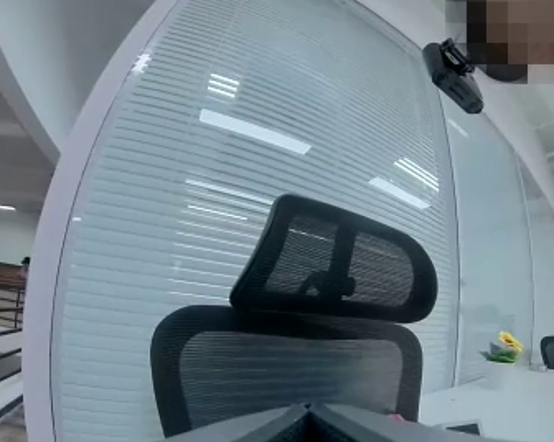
Find the distance between the chair at [297, 332] and the camera. (in meters) Digits only.

0.384

Could you check if the spot at pixel [177, 141] is closer to the camera than 0.3 m? True or false?

False

